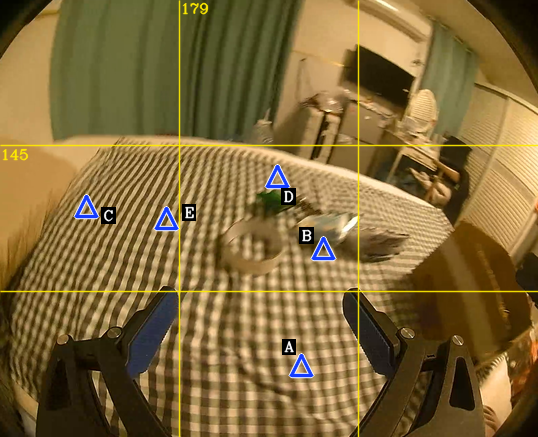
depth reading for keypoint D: 44.8 cm
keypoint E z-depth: 30.8 cm
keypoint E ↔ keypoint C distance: 17.8 cm
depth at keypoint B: 32.5 cm
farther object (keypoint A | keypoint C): keypoint C
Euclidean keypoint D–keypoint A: 36.4 cm
